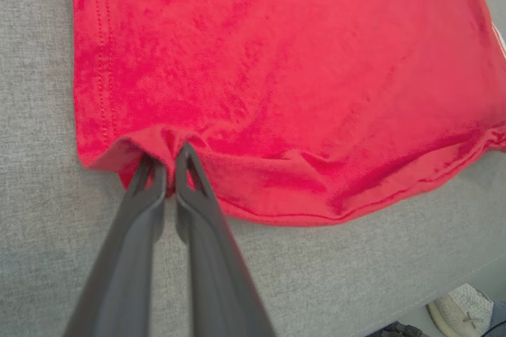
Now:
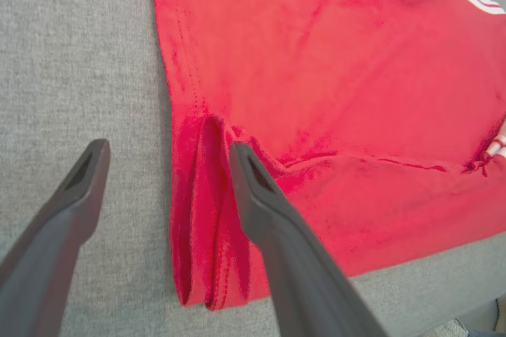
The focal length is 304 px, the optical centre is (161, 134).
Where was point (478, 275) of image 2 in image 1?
[476, 235]
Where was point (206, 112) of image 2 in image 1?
moved
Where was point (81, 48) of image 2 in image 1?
[9, 40]
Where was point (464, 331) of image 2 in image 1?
[489, 303]
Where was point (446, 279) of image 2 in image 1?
[438, 242]
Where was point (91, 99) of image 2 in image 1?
[22, 88]
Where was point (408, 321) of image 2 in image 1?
[399, 289]
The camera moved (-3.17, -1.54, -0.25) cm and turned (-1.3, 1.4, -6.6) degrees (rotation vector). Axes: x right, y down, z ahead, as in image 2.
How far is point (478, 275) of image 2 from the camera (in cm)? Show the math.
Match in image 1: (476, 235)
Lens distortion: too large to triangulate
Estimated depth ≈ 23.7 cm
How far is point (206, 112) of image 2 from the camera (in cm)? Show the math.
Match in image 1: it moved, so can't triangulate
Estimated depth ≈ 14.8 cm
